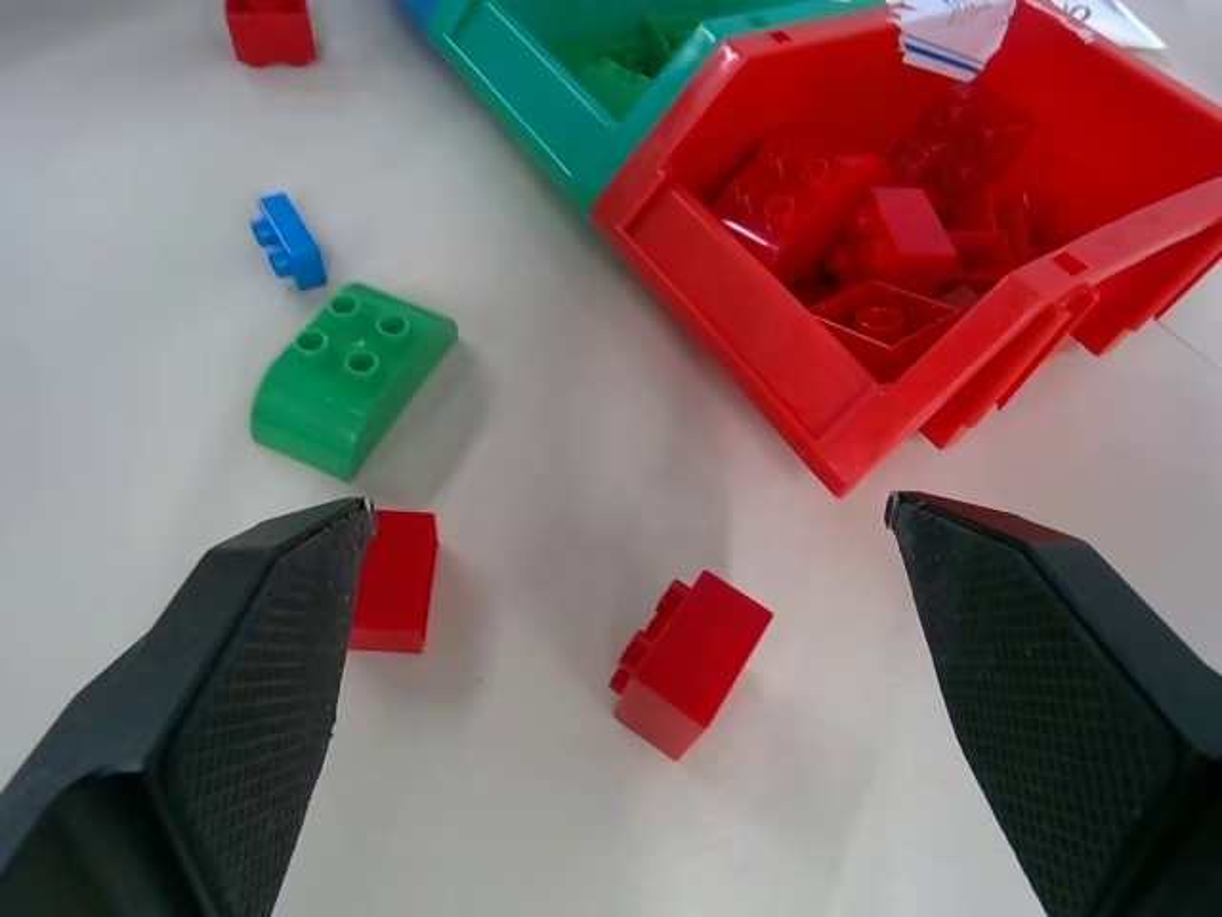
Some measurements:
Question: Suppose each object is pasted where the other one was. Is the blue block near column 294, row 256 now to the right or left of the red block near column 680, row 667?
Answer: Right.

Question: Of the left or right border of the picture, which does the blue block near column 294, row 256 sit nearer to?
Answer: Left.

